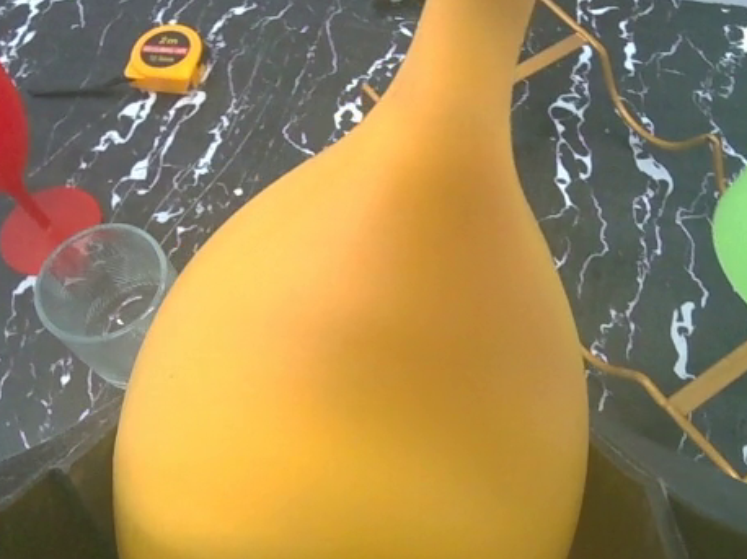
**Is the tape measure at (163, 70) more than 13 centimetres wide, edge to edge? Return a boolean.**
false

**What's the depth of the tape measure at (163, 70) in this frame? I need it in centimeters. Just the number.**
54.3

